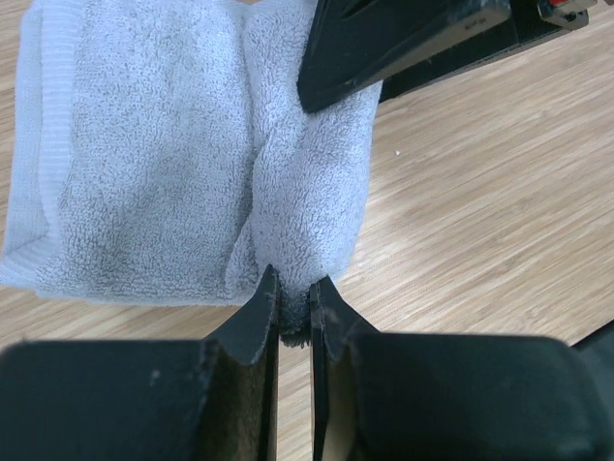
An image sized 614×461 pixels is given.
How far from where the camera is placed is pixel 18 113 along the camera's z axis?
15.0 cm

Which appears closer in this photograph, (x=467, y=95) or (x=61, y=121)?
(x=61, y=121)

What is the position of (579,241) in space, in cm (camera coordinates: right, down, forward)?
(16.1, 0.7, 22.2)

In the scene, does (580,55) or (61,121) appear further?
(580,55)

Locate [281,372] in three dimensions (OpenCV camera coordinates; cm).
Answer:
(-1.3, 6.9, 18.5)

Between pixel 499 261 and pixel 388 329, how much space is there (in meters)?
0.075

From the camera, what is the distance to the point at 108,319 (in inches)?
6.53

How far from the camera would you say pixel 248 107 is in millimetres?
160

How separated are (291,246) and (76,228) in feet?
0.267

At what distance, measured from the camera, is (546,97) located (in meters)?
0.215

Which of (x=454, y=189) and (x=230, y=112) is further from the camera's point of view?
(x=454, y=189)

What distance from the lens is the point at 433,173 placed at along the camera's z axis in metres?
0.200

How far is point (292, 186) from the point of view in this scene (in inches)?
5.27

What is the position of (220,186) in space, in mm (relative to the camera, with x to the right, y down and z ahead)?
(-36, -18, 158)

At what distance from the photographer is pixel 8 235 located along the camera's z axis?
14.3cm

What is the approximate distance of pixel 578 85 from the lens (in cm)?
22.0

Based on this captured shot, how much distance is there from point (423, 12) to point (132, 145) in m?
0.114

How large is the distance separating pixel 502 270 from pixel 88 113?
0.706ft

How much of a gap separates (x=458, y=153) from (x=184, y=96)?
14.0 cm

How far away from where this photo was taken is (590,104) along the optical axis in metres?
0.222

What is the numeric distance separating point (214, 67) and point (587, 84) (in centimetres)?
21.3
